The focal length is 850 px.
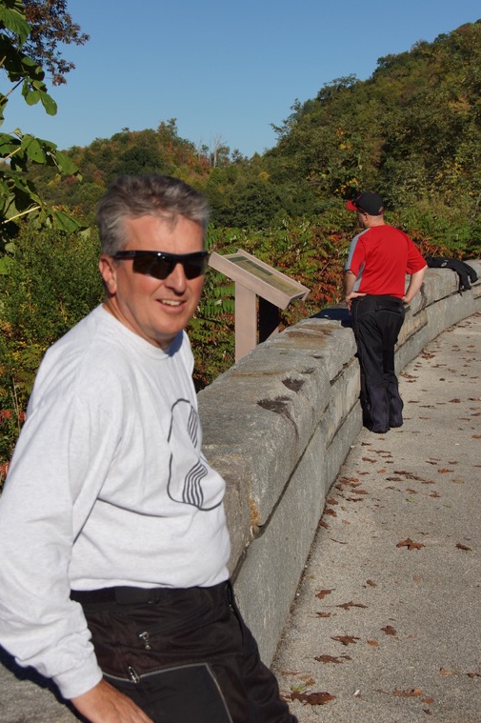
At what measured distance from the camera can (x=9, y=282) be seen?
6.91 m

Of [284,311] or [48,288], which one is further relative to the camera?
[284,311]

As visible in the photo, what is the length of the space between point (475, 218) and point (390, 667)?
581 inches

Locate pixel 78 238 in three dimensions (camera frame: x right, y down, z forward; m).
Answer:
(-1.46, -1.11, 7.64)

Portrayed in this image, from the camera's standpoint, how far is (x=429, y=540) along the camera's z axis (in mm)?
4755

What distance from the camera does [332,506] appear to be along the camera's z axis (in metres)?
5.28

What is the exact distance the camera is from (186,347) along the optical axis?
87.0 inches

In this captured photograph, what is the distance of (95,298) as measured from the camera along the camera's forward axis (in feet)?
22.1

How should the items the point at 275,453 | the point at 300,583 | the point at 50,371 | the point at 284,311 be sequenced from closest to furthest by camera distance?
the point at 50,371
the point at 275,453
the point at 300,583
the point at 284,311

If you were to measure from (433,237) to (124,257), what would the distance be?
1374 cm

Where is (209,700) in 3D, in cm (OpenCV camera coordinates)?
(-6, 70, 176)

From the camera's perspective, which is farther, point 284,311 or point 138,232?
point 284,311

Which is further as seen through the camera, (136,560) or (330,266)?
(330,266)

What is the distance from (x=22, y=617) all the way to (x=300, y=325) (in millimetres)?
5413

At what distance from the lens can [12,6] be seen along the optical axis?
23.3ft

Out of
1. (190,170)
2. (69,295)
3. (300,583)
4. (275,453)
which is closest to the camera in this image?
(275,453)

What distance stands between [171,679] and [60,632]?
33 centimetres

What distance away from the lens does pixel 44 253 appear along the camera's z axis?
6.88 metres

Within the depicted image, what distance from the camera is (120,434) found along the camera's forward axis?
5.31 feet

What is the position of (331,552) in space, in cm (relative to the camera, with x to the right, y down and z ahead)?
(49, 103, 459)

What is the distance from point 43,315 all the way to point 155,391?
5077mm

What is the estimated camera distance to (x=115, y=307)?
187cm

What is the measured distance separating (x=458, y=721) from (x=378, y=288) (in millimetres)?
4190
